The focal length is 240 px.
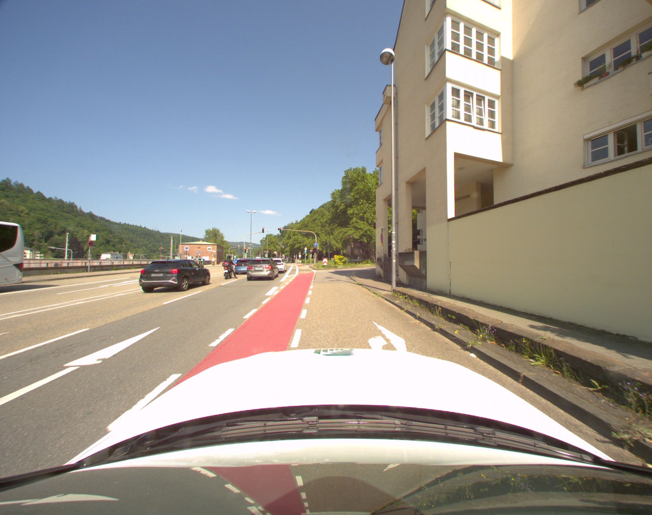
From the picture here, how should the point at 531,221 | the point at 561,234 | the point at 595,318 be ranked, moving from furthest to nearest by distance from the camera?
the point at 531,221 → the point at 561,234 → the point at 595,318

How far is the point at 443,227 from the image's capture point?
30.7 ft

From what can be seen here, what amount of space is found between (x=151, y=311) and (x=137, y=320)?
1140 mm

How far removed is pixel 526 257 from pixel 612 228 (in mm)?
1716

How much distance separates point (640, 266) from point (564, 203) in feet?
5.59

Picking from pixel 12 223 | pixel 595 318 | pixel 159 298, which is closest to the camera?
pixel 595 318

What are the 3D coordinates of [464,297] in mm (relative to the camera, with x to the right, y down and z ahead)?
(4479, 1376, 8145)

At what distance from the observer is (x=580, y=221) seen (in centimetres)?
482

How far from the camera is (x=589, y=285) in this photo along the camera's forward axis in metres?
4.66

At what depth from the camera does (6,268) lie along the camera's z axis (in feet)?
40.1

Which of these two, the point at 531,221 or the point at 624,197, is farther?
the point at 531,221

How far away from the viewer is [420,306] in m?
6.91

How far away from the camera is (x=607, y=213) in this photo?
4401 millimetres

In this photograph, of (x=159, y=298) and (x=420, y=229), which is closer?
(x=159, y=298)

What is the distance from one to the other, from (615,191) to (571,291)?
76.6 inches

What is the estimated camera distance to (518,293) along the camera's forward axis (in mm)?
6184

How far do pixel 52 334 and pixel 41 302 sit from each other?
20.8 feet

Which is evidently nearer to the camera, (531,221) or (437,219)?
(531,221)

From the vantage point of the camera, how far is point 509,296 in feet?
21.1

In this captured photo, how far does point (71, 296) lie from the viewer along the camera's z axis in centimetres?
1068

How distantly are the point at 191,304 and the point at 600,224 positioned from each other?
10.4m

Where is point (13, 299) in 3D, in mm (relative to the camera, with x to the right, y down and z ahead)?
(-13134, 1771, 10115)

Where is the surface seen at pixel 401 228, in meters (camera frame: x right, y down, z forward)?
(3.84, -1.47, 13.23)
